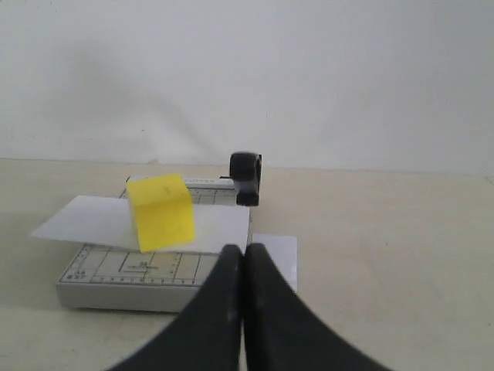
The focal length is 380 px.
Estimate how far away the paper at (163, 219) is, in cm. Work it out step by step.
Actual span ≈ 8.1 cm
Endpoints: (156, 177), (168, 246)
Span in the image = √((168 - 156)² + (246 - 177)²) = 70 px
Depth = focal length × actual span / span in the image = 380 × 8.1 / 70 = 44.0 cm
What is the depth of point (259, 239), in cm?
50.0
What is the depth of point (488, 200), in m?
0.59
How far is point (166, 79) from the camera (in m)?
0.64
